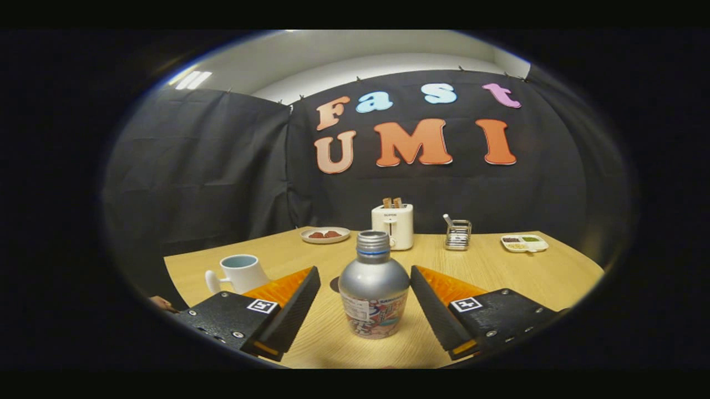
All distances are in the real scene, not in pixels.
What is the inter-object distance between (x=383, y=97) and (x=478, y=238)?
0.87 m

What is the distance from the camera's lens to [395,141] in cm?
79.6

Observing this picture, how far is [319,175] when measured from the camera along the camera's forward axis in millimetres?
1025

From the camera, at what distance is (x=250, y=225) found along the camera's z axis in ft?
2.91

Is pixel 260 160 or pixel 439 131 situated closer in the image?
pixel 439 131

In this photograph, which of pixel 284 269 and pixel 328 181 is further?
pixel 328 181

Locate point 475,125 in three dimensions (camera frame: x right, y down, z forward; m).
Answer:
(0.515, -0.417, 0.611)

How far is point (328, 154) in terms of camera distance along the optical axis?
38.62 inches

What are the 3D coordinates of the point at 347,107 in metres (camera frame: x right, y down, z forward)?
(-0.072, -0.645, 0.886)

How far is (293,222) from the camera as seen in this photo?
1091 mm

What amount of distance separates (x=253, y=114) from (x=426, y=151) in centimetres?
106.8

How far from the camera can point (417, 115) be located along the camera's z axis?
0.72m

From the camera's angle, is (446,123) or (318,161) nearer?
(446,123)

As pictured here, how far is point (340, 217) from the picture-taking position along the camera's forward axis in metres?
0.99

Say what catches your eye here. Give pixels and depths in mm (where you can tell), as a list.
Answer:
- desk (500, 271): 295 mm
- dark coaster (335, 284)

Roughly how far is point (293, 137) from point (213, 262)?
991mm

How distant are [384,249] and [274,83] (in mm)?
2349

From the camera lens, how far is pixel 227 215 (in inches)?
30.30
